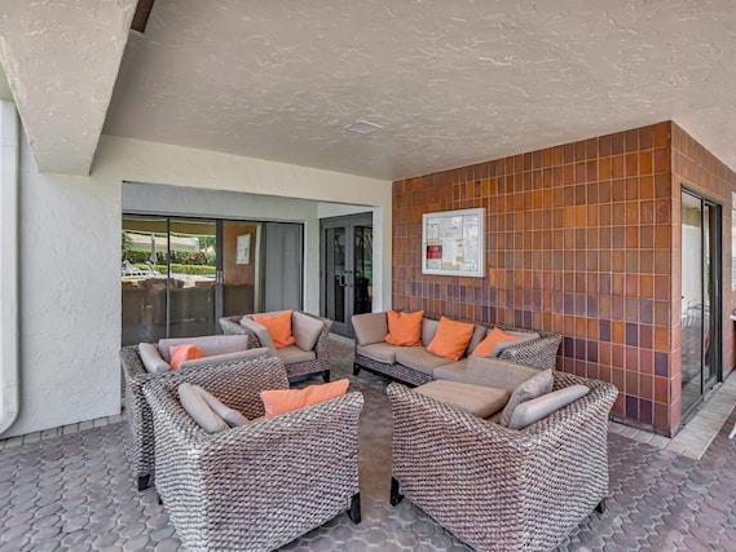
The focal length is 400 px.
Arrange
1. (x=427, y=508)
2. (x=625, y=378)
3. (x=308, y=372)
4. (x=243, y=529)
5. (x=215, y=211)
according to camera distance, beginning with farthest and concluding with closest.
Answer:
(x=215, y=211) > (x=308, y=372) > (x=625, y=378) > (x=427, y=508) > (x=243, y=529)

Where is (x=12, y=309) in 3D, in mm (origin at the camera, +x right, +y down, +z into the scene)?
(-2717, 257, 3183)

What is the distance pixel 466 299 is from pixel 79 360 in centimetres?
383

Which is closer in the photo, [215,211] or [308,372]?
[308,372]

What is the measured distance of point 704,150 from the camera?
12.0 feet

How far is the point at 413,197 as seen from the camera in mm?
5357

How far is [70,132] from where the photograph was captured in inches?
94.5

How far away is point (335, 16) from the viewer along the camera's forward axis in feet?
5.79

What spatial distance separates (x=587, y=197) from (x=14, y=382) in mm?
4938

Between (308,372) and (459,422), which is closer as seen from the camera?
(459,422)

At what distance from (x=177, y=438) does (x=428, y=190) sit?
13.6 ft

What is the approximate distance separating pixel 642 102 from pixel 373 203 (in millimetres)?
3342

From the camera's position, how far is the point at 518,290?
4.17m

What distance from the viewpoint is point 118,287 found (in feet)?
12.1

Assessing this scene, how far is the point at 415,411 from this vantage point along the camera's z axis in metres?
2.12

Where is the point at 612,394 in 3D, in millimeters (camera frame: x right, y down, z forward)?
(1322, 642, 2133)

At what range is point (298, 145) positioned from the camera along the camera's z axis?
12.5ft

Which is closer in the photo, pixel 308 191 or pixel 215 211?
pixel 308 191

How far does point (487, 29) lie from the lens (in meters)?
1.85

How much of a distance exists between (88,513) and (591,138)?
449 centimetres

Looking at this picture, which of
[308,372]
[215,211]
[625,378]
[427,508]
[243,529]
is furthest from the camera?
[215,211]

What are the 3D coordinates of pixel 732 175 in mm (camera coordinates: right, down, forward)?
(4265, -1179, 4564)

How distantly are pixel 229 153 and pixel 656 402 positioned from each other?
444 centimetres
